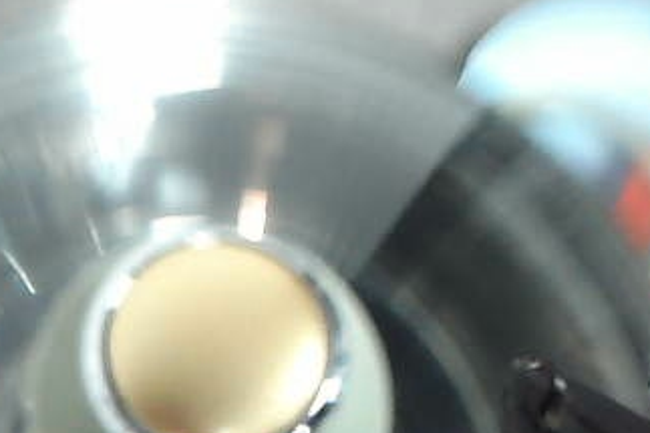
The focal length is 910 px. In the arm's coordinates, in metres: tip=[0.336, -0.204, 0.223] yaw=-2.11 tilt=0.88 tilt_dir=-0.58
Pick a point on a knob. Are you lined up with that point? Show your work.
Knob: at (220, 405)
Where the gripper would land if it went straight down: (239, 429)
Offset right in the picture ≈ -0.003 m
Offset up in the picture ≈ 0.004 m
Picture right, in the arm's axes = (cos(yaw), sin(yaw)) = (cos(-2.11), sin(-2.11)) = (-0.513, -0.858)
Picture up, in the arm's axes = (-sin(yaw), cos(yaw)) = (0.858, -0.513)
Move = offset right · picture right + offset up · picture up = -0.003 · (-0.513, -0.858) + 0.004 · (0.858, -0.513) = (0.005, 0.001) m
Goal = tip + move = (0.336, -0.204) + (0.005, 0.001) = (0.341, -0.203) m
Distance to move = √(0.005² + 0.001²) = 0.005 m
Lined up (within 0.02 m)? 0.005 < 0.02, so yes
